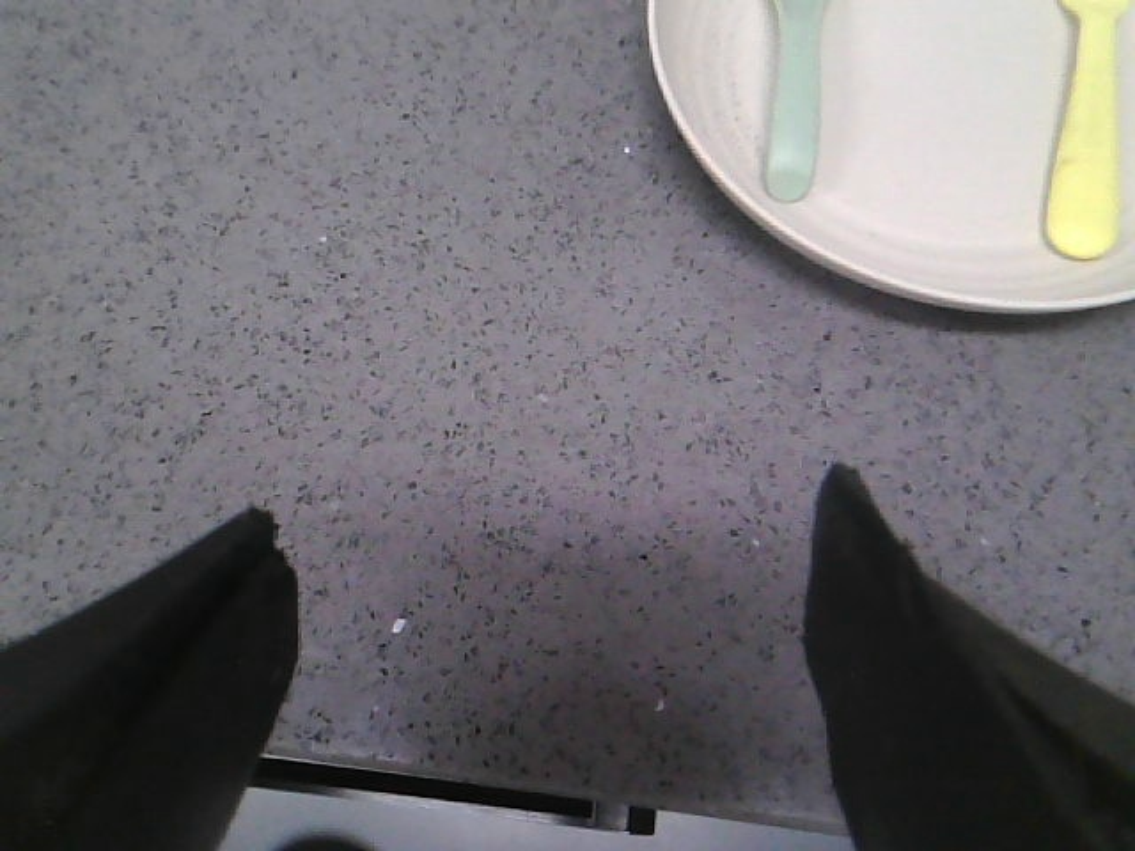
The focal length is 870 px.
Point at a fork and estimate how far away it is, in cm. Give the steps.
Location: (793, 140)
Edges: (774, 99), (818, 101)
Size in the image = sqrt((818 - 774)**2 + (101 - 99)**2) = 44 px
Actual size ~ 1.5 cm
Distance from the camera = focal length * actual size / size in the image = 870 * 1.5 / 44 = 29.7 cm
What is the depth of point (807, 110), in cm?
30.3
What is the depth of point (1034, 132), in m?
0.317
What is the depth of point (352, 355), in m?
0.287
